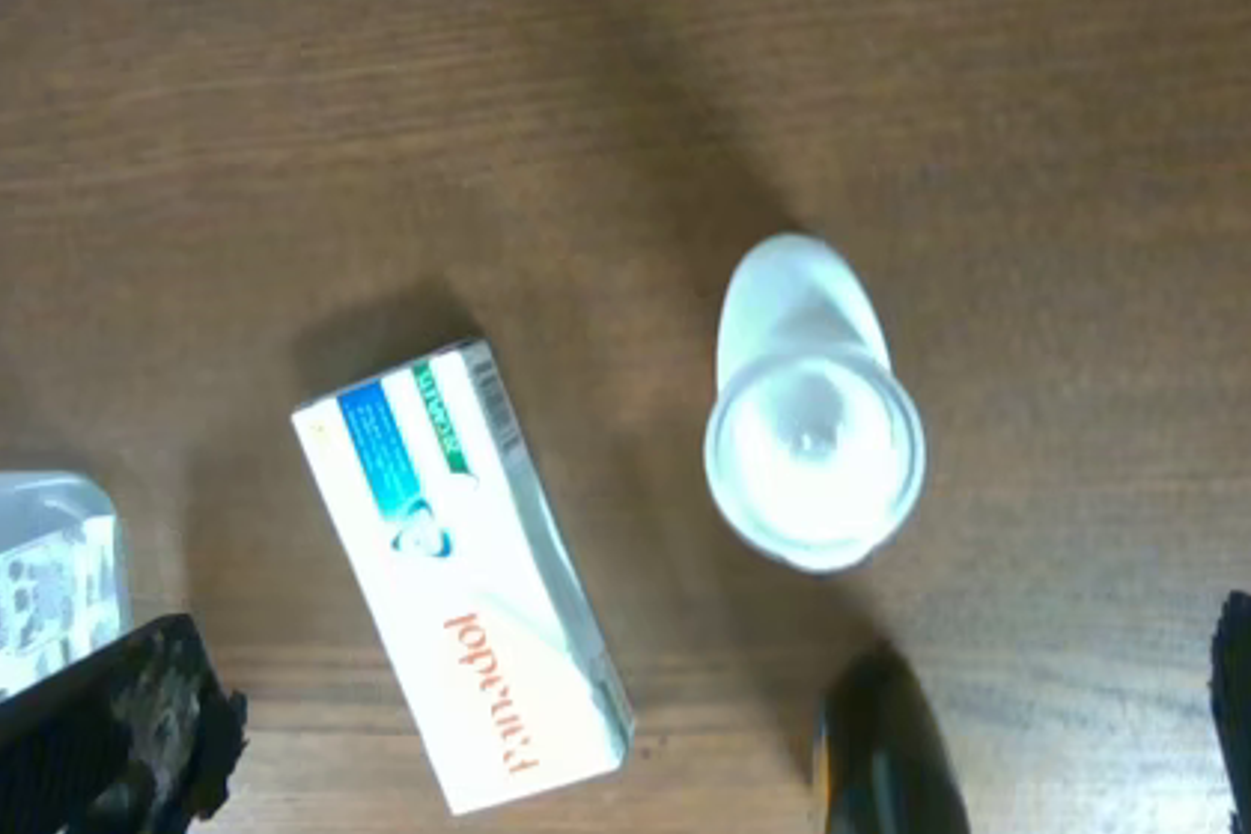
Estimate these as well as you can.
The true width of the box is 5.5 centimeters.
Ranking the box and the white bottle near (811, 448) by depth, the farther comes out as the box.
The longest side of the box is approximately 12.0 centimeters.
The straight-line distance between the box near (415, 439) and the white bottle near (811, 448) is 14.4 centimeters.
